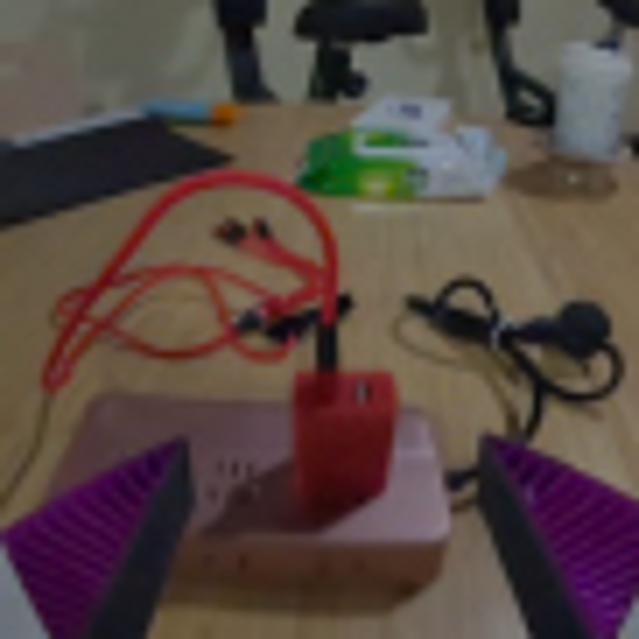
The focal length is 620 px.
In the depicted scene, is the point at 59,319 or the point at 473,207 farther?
the point at 473,207

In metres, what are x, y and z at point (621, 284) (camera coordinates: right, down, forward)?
(0.241, -0.021, 0.450)

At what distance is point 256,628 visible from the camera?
0.216 m

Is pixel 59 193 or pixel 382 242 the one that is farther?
pixel 59 193

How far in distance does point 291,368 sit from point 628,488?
0.199 m

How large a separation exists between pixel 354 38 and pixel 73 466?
1109 millimetres

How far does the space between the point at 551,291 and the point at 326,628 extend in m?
0.315

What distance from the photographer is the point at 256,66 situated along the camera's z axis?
167.1 cm

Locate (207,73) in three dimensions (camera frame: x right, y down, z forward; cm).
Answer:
(-41.5, -87.7, 207.3)

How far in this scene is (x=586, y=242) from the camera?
0.517 meters

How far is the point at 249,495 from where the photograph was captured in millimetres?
237

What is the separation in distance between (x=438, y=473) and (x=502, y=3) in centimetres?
223.4

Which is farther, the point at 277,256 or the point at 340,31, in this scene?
the point at 340,31

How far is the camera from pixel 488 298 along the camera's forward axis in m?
0.379

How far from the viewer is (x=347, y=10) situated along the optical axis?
1.106 m

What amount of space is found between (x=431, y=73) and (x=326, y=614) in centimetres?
259.4

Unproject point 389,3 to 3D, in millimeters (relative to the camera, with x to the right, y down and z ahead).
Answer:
(142, -634, 1121)

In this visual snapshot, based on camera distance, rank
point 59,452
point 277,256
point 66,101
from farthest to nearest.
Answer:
point 66,101 > point 277,256 > point 59,452

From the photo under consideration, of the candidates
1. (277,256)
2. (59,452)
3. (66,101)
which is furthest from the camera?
(66,101)

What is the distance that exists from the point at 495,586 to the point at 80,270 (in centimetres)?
36.3

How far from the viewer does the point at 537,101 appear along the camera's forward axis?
2113 millimetres

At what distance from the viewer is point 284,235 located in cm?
51.5

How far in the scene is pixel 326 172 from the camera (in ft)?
1.945
